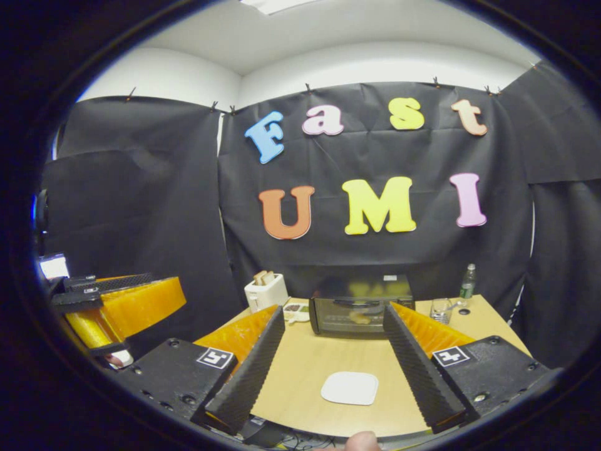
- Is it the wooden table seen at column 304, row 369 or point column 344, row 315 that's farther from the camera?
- Point column 344, row 315 is further.
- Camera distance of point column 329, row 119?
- Its depth is about 976 millimeters.
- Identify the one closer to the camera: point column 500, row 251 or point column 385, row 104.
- That would be point column 500, row 251.
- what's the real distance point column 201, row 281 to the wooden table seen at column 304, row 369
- approx 837 millimeters
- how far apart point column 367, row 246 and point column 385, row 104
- It's about 922 millimeters.
